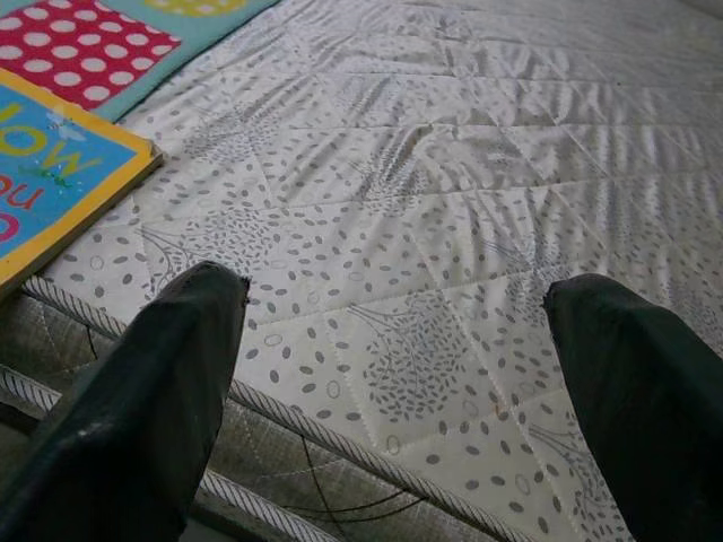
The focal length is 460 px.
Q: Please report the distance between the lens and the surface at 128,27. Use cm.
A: 44.4 cm
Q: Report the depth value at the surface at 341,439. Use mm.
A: 259 mm
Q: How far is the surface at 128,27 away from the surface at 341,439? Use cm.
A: 43.3 cm
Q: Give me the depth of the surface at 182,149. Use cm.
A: 36.9 cm
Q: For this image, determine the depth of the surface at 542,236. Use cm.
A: 41.8 cm
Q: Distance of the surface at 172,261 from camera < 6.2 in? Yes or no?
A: no
